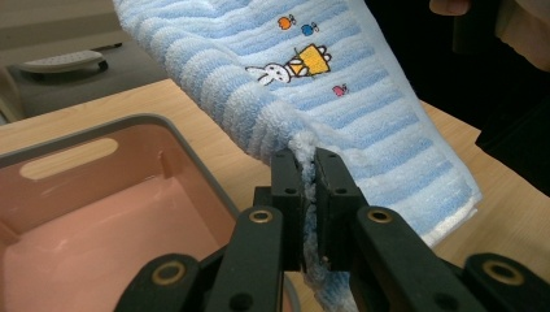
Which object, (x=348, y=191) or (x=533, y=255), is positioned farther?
(x=533, y=255)

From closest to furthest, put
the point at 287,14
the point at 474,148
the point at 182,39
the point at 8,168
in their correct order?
1. the point at 182,39
2. the point at 287,14
3. the point at 8,168
4. the point at 474,148

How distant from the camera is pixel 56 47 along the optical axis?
3.732 ft

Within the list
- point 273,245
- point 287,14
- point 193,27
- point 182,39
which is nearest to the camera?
point 273,245

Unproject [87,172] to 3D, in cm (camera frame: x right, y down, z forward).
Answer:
(-19.8, 1.7, 29.4)

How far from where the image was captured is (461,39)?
0.201 metres

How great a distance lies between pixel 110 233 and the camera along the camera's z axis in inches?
11.41

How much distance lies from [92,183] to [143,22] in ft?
0.701

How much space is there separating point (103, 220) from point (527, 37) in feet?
1.292

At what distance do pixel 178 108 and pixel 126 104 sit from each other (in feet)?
0.286

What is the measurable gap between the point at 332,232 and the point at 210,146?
1.101ft

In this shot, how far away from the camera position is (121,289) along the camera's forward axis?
9.88 inches

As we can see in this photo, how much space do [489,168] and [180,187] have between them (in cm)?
41.0

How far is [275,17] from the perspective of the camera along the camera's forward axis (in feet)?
0.643

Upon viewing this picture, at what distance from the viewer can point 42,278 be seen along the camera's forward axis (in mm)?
254

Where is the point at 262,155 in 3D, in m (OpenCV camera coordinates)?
(-0.006, 0.000, 0.133)

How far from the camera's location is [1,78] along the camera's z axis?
1296 millimetres

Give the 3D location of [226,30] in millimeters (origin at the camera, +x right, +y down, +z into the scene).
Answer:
(-33, -84, 187)

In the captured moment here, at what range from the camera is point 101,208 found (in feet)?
1.018

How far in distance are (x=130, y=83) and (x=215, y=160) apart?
147.0 centimetres

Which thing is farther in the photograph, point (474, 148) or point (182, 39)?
point (474, 148)

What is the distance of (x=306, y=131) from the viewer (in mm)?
121

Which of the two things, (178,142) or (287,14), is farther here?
(178,142)
